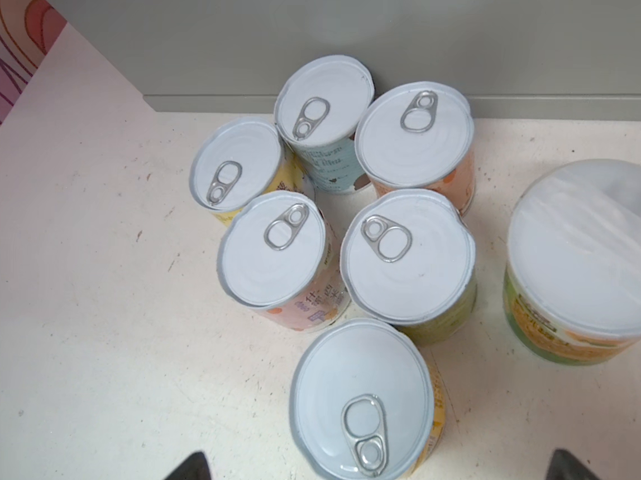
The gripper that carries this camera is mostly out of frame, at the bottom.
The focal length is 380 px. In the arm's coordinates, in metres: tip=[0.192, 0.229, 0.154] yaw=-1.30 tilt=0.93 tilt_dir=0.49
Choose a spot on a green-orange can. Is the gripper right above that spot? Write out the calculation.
Green-orange can: pixel (607, 248)
Going straight down, the gripper lands at: (424, 458)
Error right in the picture ≈ 0.086 m
Error up in the picture ≈ 0.073 m
Picture right, in the arm's axes = (cos(yaw), sin(yaw)) = (cos(-1.30), sin(-1.30)) = (0.267, -0.964)
Picture up, in the arm's axes = (-sin(yaw), cos(yaw)) = (0.964, 0.267)
Move = error right × picture right + error up × picture up = 0.086 × (0.267, -0.964) + 0.073 × (0.964, 0.267) = (0.093, -0.063) m
New position = tip + move = (0.192, 0.229) + (0.093, -0.063) = (0.285, 0.166) m
Length of the move = √(0.093² + (-0.063)²) = 0.112 m
Lined up (within 0.02 m)? 0.112 ≥ 0.02, so no
